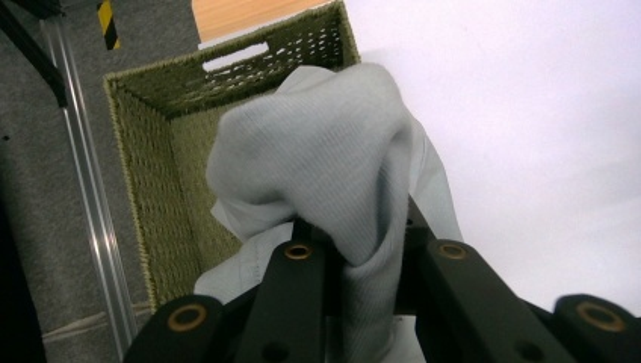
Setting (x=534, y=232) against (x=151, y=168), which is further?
(x=534, y=232)

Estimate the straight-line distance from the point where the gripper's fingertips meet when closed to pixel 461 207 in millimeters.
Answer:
340

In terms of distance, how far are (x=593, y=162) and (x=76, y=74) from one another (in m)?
1.435

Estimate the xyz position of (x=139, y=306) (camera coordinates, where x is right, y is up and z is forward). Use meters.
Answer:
(-0.592, -0.408, 1.067)

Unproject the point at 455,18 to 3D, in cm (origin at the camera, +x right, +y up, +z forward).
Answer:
(17.8, 21.4, 42.9)

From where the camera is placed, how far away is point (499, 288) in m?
0.062

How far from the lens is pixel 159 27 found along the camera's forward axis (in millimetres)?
1128

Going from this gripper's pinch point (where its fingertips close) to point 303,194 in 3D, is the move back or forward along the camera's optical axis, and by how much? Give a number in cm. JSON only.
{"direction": "back", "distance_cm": 3.3}

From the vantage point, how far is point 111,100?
1.085 feet

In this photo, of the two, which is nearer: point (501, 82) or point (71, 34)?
point (501, 82)

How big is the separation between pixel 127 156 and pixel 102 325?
3.397 ft

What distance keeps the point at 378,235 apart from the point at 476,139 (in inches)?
15.27

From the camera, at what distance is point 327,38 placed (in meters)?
0.368

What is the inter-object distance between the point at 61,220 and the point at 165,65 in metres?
1.084

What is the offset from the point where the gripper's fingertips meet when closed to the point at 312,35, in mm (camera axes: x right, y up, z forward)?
(-19, 167, 243)

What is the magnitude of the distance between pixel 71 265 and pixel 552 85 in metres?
1.382

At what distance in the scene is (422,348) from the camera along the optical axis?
7.6 centimetres

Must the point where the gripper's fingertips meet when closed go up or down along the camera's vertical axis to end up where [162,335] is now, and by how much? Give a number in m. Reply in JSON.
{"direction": "down", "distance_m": 0.018}

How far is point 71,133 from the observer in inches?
43.26

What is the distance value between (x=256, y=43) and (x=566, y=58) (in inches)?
15.25

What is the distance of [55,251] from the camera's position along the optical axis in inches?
43.47

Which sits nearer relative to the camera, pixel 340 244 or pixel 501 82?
pixel 340 244

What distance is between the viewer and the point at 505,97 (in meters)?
0.417

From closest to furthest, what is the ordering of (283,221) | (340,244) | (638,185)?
1. (340,244)
2. (283,221)
3. (638,185)

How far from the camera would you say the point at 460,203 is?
16.13 inches

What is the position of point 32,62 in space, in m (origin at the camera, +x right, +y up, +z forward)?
(-0.896, 0.370, 1.013)

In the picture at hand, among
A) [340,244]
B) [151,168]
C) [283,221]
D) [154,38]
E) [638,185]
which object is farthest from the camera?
[154,38]
